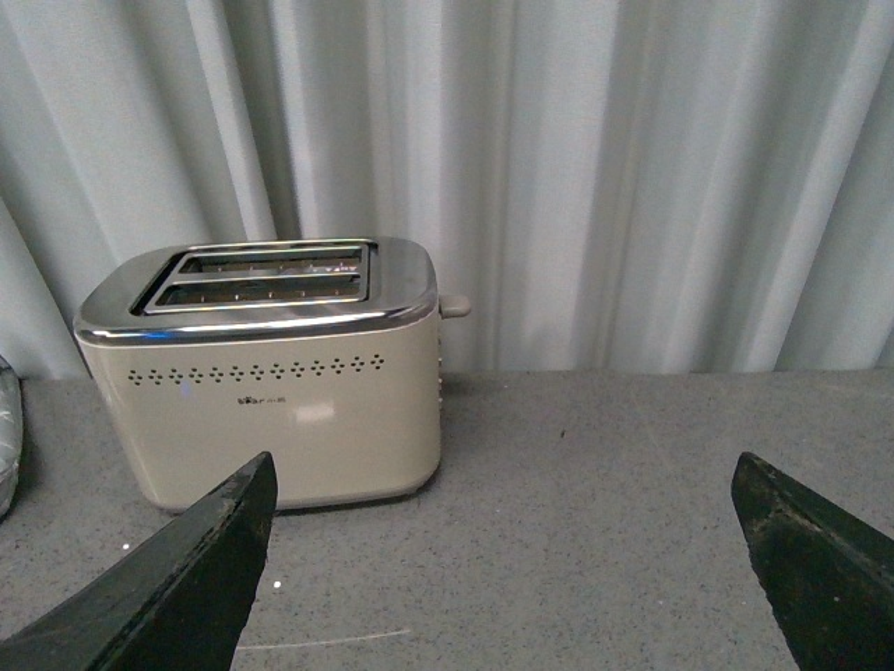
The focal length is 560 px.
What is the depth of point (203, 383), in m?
0.369
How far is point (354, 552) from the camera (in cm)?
41.8
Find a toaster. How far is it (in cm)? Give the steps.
Position in the image: (264, 392)
Opposite edges: (96, 384), (441, 367)
Size in the image = √((441 - 96)² + (384 - 367)²) = 345 px
Real size ≈ 23.6 cm
Distance = focal length × real size / size in the image = 560 × 23.6 / 345 = 38.3 cm
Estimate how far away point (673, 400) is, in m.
0.585
